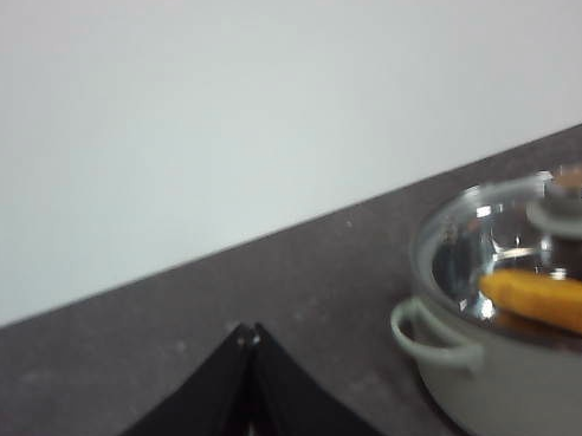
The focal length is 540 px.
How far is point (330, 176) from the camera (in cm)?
84.7
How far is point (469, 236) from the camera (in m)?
0.49
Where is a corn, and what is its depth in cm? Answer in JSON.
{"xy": [558, 299], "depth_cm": 44.0}
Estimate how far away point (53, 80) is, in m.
0.69
